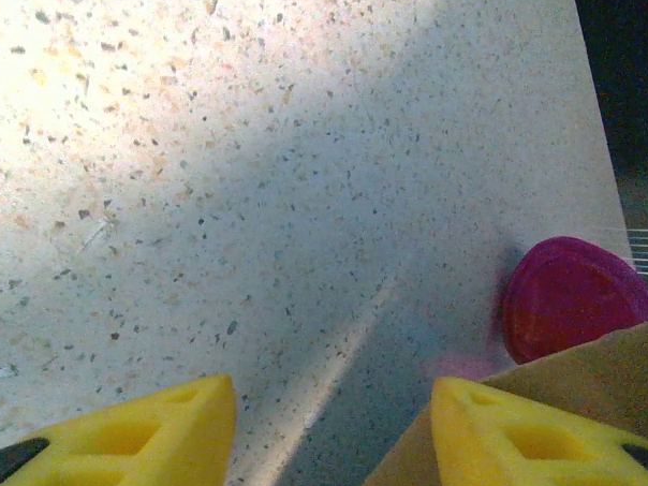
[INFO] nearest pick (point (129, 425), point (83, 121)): point (129, 425)
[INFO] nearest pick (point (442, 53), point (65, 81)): point (65, 81)
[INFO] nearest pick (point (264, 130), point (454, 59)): point (264, 130)
